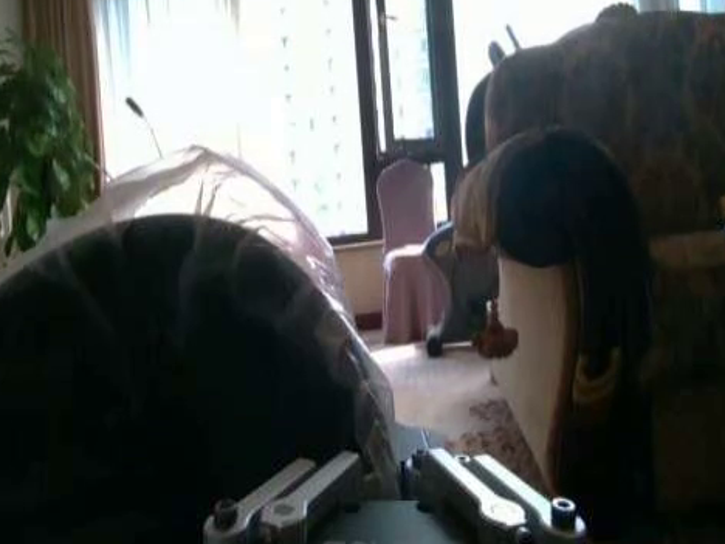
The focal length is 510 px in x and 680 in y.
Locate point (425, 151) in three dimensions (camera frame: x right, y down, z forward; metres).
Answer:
(0.451, -0.661, 3.703)

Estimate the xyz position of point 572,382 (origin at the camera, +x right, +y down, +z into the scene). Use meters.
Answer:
(0.431, 0.170, 1.046)

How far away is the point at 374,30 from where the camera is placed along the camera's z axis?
11.894 feet

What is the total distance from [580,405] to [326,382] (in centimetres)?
96.9

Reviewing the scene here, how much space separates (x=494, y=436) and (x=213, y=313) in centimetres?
150.7

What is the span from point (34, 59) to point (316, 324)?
354.3 cm

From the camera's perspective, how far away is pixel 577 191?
102.6cm

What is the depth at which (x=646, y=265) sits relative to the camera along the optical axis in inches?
39.69

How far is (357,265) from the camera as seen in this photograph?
3.656 meters

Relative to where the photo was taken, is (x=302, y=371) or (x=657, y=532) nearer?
(x=302, y=371)

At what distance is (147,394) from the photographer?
209 millimetres

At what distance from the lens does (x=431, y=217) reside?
139.81 inches

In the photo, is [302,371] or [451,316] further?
[451,316]

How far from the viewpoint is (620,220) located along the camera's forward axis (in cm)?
101.7

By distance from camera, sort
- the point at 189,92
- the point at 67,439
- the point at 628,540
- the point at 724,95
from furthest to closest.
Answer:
the point at 189,92 > the point at 724,95 > the point at 628,540 > the point at 67,439

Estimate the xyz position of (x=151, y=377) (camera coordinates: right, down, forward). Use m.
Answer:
(-0.089, 0.033, 0.208)

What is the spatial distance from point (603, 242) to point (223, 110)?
10.336 feet

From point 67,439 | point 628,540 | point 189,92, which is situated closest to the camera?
point 67,439

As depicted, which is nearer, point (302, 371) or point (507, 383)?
point (302, 371)

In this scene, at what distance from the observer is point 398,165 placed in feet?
11.720

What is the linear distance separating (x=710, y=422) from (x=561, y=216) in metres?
0.418

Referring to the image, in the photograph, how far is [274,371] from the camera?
0.692 feet

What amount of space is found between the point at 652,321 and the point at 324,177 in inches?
118.62
